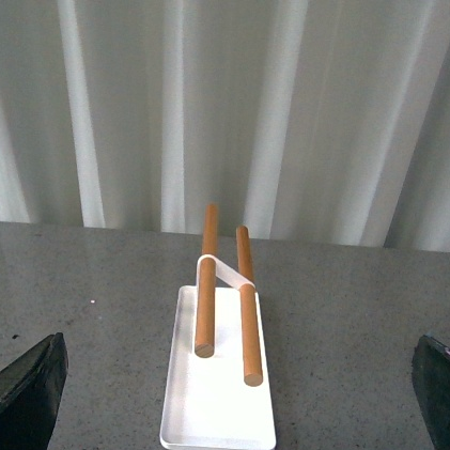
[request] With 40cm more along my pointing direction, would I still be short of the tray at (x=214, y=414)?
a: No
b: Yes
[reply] a: No
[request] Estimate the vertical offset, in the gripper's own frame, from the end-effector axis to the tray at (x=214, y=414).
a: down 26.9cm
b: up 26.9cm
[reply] a: down 26.9cm
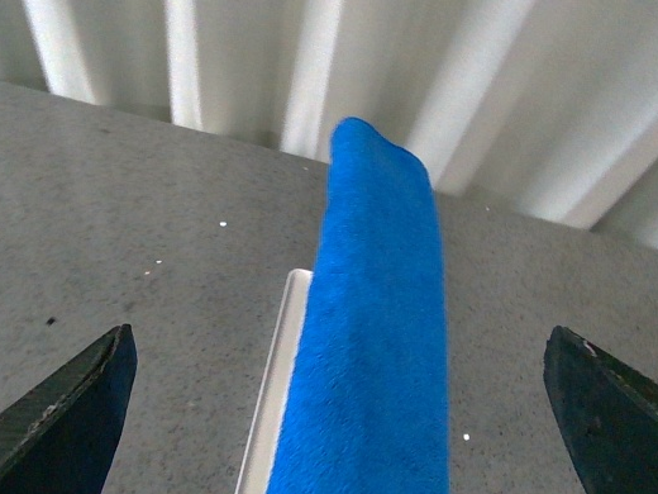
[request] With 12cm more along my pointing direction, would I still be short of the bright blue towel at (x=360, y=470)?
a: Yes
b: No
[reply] b: No
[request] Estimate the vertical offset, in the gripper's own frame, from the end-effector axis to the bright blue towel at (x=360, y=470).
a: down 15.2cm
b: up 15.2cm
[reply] a: down 15.2cm
